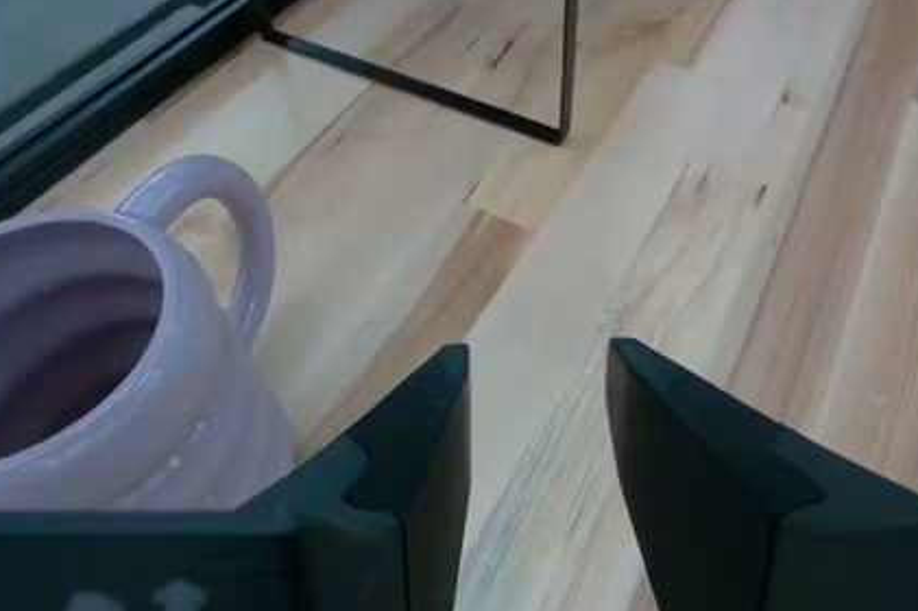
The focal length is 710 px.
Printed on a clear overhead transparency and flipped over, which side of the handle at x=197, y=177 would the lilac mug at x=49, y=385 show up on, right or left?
right
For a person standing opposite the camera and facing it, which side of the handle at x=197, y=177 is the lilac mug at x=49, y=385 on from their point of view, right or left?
right
